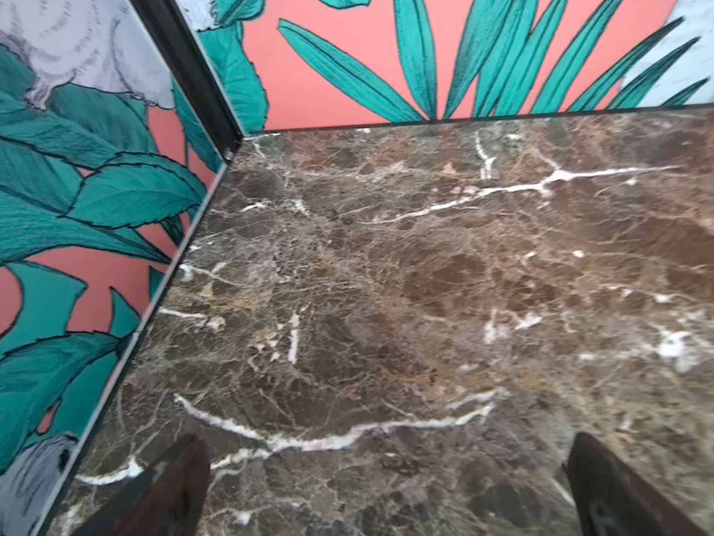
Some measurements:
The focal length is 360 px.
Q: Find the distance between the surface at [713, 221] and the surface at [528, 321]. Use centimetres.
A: ~17.5 cm
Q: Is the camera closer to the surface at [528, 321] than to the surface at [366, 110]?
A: Yes
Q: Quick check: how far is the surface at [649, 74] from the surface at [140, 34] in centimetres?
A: About 53.7 cm.
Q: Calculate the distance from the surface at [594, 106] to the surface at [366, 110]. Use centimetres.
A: 27.0 cm or so.
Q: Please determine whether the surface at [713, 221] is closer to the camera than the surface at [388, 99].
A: Yes
